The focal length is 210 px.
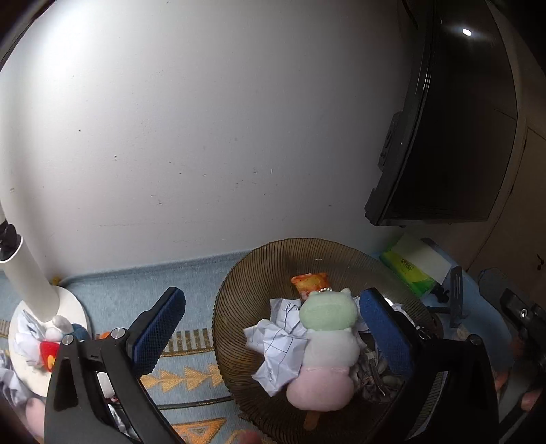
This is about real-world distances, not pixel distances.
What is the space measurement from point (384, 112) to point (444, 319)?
1.393 feet

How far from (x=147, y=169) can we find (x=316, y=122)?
23.5 cm

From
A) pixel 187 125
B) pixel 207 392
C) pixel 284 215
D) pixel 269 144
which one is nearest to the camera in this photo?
pixel 207 392

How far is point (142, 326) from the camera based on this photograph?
71mm

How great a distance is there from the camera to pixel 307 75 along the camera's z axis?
220 millimetres

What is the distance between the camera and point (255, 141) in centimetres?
25.5

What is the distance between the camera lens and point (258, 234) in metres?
0.343

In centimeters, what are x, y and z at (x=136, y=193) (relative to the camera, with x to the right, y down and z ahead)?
(-17.8, -4.7, 23.0)

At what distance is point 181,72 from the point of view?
0.168m

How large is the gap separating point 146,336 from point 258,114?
25.2 centimetres

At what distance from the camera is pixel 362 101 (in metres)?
0.267

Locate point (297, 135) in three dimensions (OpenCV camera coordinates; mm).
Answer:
(32, -129, 270)

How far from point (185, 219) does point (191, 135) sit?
0.388 ft

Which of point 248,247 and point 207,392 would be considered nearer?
point 207,392

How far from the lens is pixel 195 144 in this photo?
0.750ft

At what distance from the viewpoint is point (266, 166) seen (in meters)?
0.283

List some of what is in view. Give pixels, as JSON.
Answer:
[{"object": "orange snack packet", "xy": [312, 281]}, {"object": "green tissue box", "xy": [409, 266]}, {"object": "brown ribbed glass bowl", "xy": [235, 307]}]

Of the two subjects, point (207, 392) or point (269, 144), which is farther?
point (269, 144)
